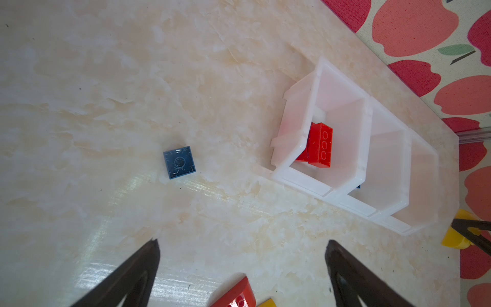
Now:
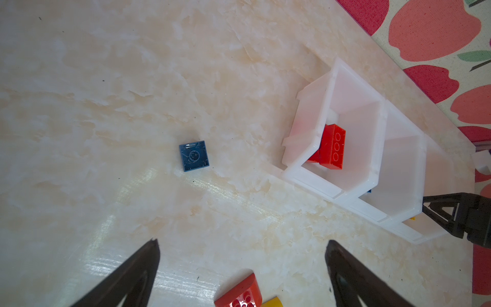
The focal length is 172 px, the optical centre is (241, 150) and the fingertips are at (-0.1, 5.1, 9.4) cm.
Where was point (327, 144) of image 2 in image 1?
[315, 143]
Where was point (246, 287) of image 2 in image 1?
[239, 291]
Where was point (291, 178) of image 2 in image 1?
[280, 179]
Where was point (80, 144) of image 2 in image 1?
[57, 156]
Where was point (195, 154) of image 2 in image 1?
[181, 160]
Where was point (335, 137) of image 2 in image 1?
[322, 136]
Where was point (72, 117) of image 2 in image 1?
[47, 128]
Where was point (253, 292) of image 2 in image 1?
[246, 296]
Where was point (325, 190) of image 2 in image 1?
[315, 189]
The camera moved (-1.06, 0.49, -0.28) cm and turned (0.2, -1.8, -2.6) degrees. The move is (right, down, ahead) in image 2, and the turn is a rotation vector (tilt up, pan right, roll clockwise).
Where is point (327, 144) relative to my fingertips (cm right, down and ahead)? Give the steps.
In image 1: (315, 143)
Lens distortion: small
Without the rotation = (315, 143) rotated by (-0.2, 1.8, 2.6) degrees = (322, 147)
Parallax in x = 322 − 327 = -5 px, too small to triangulate
Depth by eye ≈ 27.8 cm
Right of the camera = (x − centre x) × depth ÷ focal length = (327 − 241) × 27.8 ÷ 172 = 13.9 cm
Down from the camera = (y − centre y) × depth ÷ focal length = (144 − 150) × 27.8 ÷ 172 = -1.0 cm
From the fingertips = (right, down, depth) − fingertips = (13.9, -1.0, 27.8) − (-0.1, 5.1, 9.4) = (14.0, -6.1, 18.4) cm
Between the fingers? no
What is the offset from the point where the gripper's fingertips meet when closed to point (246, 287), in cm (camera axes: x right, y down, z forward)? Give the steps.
In image 1: (239, 291)
Lens distortion: small
Without the rotation = (239, 291) rotated by (-0.2, 1.8, 2.6) degrees = (238, 292)
Parallax in x = 238 − 246 = -8 px, too small to triangulate
Depth by eye ≈ 23.3 cm
Right of the camera ≈ 0.6 cm
Down from the camera ≈ 17.4 cm
From the fingertips = (right, down, depth) − fingertips = (0.6, 17.4, 23.3) − (-0.1, 5.1, 9.4) = (0.7, 12.3, 13.9) cm
Between the fingers? no
